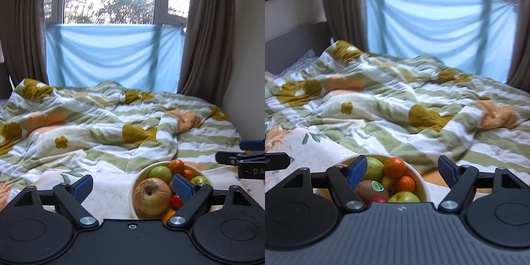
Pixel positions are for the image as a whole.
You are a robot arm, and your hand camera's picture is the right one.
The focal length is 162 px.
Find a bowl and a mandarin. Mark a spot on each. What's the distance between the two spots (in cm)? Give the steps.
Bowl: at (424, 187), depth ≈ 23.3 cm
Mandarin: at (394, 164), depth ≈ 24.9 cm
Gap across the image ≈ 5.7 cm
Depth gap = 24.9 − 23.3 = 1.6 cm
Distance = √(gap across the image² + depth gap²) = √(5.7² + 1.6²) = 5.9 cm
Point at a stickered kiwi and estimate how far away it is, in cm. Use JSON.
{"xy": [372, 189], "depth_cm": 20.7}
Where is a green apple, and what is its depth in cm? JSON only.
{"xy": [374, 168], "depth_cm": 24.8}
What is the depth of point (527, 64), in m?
0.79
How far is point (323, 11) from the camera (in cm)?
121.4
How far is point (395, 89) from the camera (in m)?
0.80
